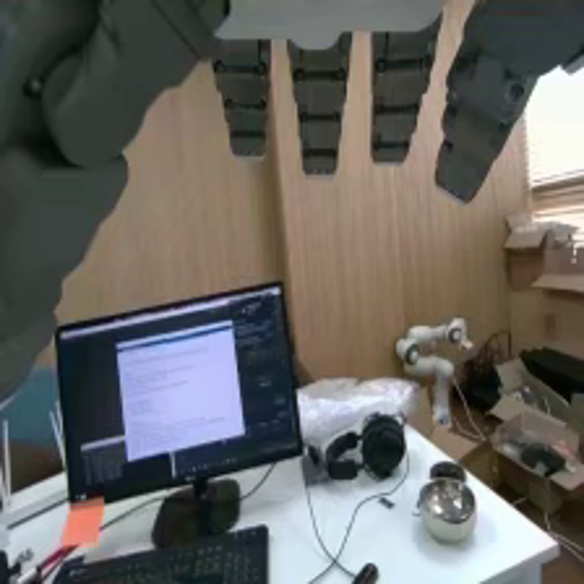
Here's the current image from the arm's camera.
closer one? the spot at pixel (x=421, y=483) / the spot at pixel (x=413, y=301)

the spot at pixel (x=421, y=483)

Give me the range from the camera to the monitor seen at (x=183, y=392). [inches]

about 33.5 in

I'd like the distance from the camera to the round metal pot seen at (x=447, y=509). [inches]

about 28.0 in

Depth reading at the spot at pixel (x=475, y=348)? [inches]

about 121.3 in

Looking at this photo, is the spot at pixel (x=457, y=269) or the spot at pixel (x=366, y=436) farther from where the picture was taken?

the spot at pixel (x=457, y=269)

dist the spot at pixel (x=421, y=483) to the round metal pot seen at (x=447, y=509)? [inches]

about 5.7 in

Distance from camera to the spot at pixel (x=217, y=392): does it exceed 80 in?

no

